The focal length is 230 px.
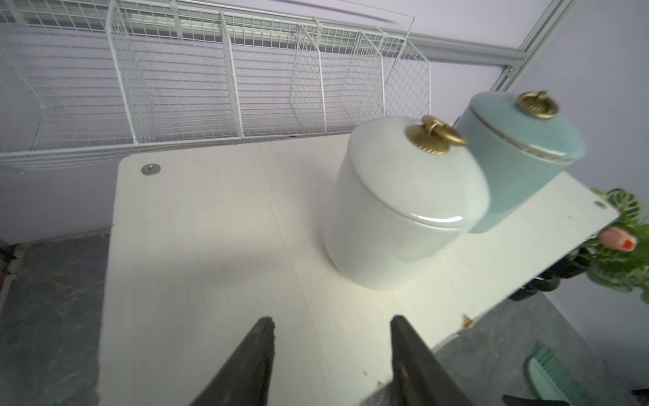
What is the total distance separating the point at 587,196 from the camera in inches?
11.31

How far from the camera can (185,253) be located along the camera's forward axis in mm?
139

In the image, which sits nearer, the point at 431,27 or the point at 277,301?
the point at 277,301

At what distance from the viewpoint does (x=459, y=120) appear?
7.14 inches

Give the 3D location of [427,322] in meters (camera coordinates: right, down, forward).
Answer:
(0.063, 0.073, 0.145)

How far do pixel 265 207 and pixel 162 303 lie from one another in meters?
0.081

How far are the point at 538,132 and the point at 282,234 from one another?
0.178 meters

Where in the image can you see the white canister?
(403, 203)

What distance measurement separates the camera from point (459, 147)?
110 millimetres

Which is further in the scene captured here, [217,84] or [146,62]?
[217,84]

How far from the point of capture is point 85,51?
30.0cm

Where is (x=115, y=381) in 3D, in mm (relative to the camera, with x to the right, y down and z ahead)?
(-92, 74, 99)

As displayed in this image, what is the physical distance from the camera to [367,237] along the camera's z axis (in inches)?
4.56

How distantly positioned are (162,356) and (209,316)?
23 mm

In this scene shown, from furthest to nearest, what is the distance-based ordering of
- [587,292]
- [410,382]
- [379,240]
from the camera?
[587,292], [379,240], [410,382]

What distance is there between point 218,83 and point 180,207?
31.4 centimetres

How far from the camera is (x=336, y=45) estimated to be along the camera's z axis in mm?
393

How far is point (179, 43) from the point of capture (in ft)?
1.090
